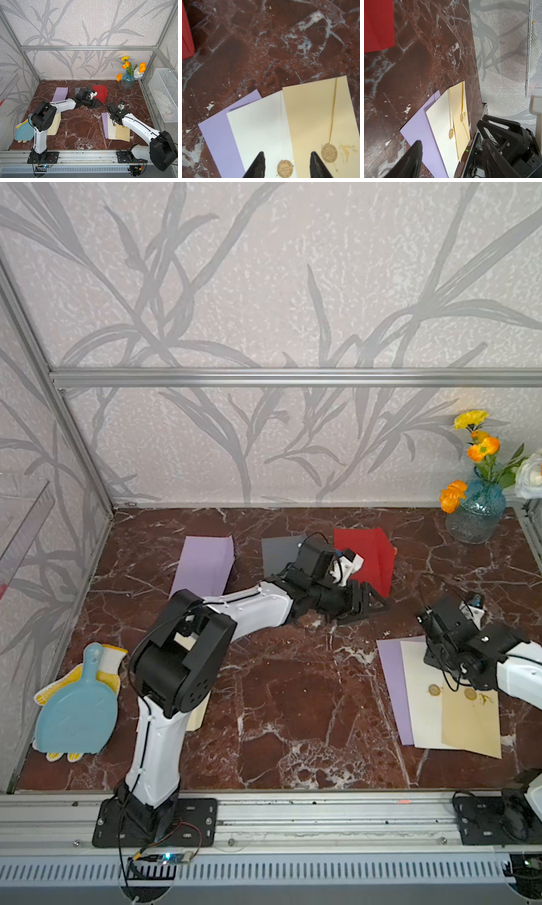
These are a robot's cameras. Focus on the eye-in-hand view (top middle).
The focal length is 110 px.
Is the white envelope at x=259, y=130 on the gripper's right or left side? Going by the photo, left.
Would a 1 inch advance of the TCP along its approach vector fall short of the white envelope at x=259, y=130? Yes
